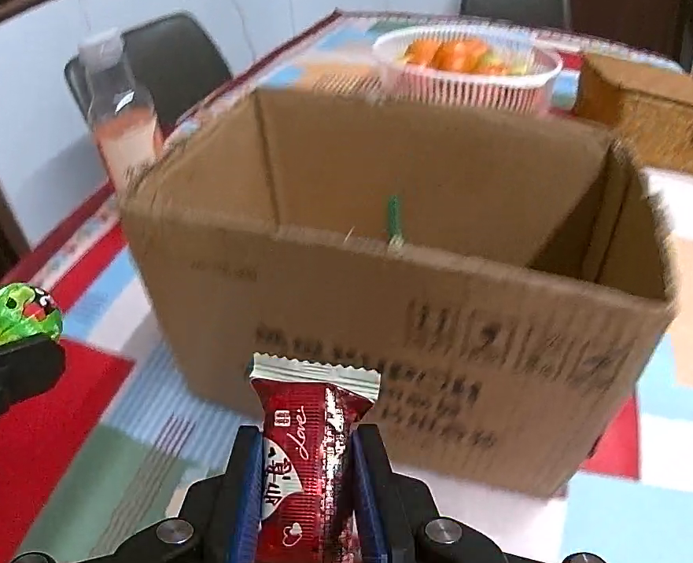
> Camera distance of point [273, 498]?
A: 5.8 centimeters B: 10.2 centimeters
B: 10.2 centimeters
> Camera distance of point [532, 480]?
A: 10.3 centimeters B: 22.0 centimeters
B: 22.0 centimeters
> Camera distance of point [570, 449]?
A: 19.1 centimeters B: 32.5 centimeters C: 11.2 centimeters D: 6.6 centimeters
A: 19.1 centimeters
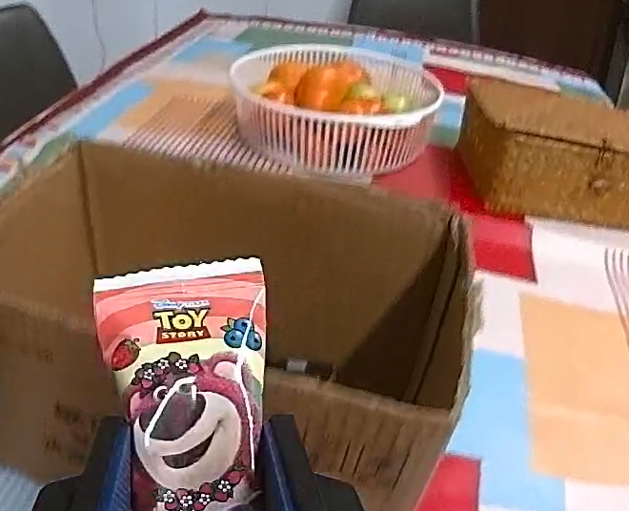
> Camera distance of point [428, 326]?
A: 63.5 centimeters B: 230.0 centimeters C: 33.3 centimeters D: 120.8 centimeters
C: 33.3 centimeters
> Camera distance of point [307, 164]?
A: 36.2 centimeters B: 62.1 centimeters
B: 62.1 centimeters
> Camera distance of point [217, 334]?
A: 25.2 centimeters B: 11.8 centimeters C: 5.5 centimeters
B: 11.8 centimeters
